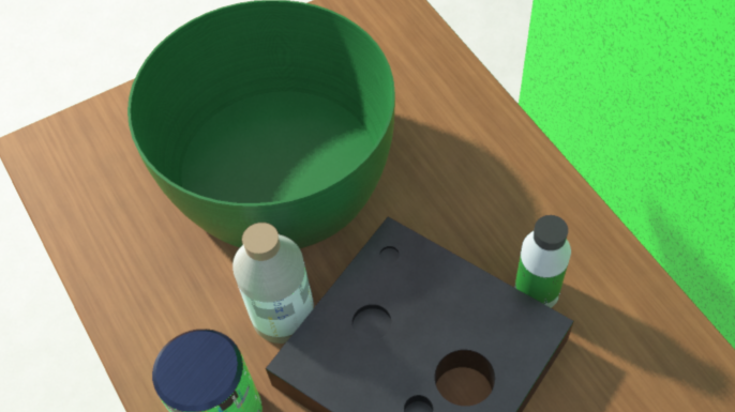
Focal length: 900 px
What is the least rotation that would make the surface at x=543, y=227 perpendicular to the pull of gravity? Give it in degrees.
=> 0
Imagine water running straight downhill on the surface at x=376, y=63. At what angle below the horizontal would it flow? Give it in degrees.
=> 87
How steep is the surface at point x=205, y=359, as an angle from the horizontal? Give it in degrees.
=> 0
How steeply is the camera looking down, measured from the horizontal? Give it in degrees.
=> 57
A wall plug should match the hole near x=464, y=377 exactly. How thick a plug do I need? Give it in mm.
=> 55
